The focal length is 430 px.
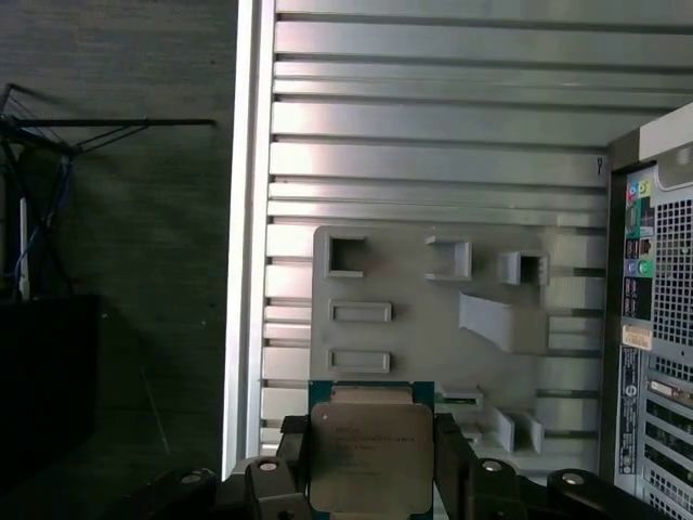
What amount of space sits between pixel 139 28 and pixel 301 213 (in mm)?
1234

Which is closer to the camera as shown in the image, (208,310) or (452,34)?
(452,34)

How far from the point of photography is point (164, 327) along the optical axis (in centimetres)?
126.3

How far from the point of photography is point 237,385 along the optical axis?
0.419 metres

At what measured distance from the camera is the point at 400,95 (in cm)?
41.8

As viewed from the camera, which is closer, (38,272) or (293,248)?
(293,248)

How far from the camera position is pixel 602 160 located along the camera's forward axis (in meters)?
0.415

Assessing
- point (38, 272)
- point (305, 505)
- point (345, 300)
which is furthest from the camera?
point (38, 272)

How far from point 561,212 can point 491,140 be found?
0.323 feet

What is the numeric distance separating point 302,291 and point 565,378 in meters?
0.270

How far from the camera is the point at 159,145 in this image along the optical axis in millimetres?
1273

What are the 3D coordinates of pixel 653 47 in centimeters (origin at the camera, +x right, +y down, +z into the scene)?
(30.1, -21.2, 41.4)

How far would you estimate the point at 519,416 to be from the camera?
1.320 feet

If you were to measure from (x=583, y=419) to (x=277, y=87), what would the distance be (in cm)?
44.1

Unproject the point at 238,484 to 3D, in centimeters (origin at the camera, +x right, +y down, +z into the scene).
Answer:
(-2.7, 5.7, 11.0)

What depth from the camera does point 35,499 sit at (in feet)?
4.175

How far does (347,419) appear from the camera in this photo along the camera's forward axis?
14.9cm

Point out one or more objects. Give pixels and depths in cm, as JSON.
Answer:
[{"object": "tray", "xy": [433, 304], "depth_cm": 41.0}, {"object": "cpu", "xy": [370, 453], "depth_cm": 14.9}]
